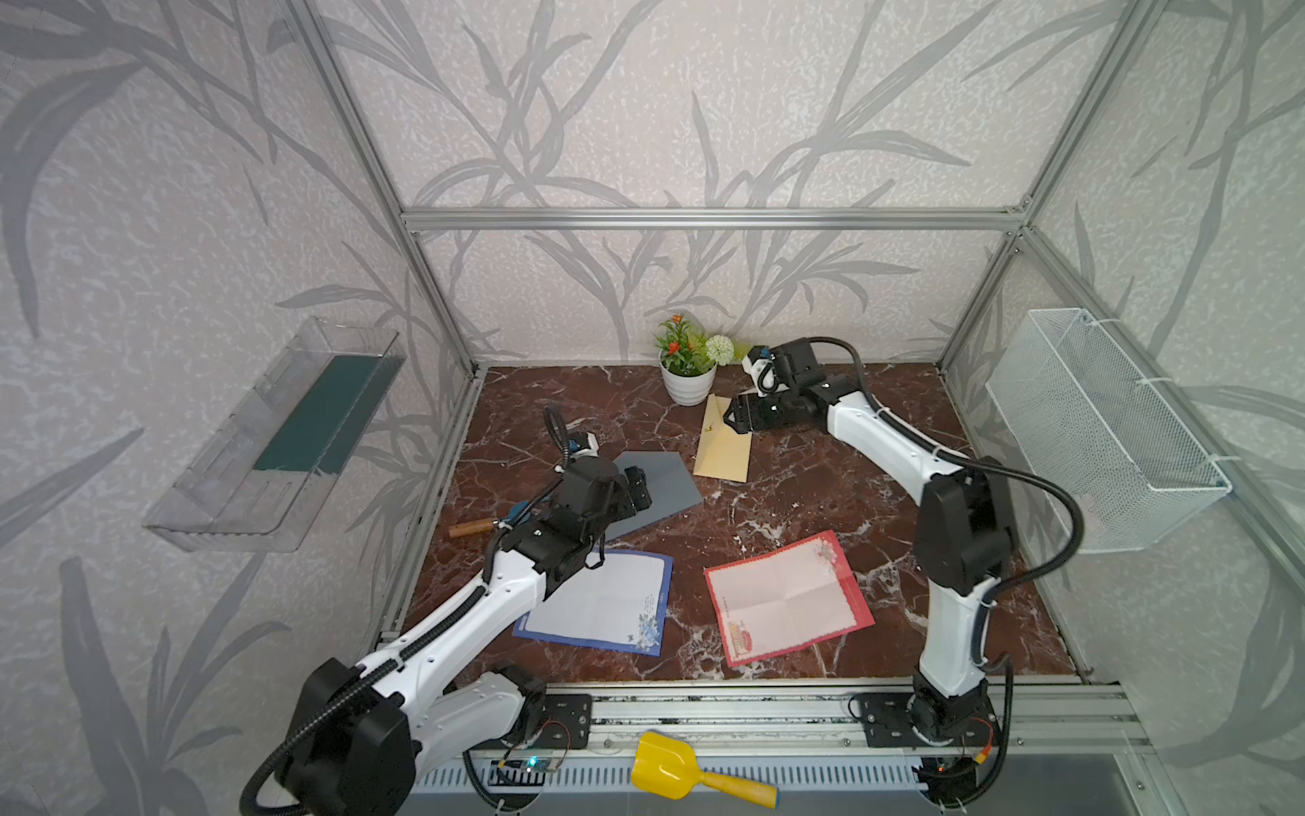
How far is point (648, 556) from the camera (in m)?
0.91
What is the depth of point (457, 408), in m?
1.21
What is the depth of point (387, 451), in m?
0.96
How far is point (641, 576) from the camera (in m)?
0.89
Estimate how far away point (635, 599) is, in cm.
86.3
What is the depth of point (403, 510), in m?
1.01
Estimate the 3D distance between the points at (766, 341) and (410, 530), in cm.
88.3
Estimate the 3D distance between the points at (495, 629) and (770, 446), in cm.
70.1
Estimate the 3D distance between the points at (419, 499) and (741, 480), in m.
0.68
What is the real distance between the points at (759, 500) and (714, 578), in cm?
18.3
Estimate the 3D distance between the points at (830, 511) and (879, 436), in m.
0.41
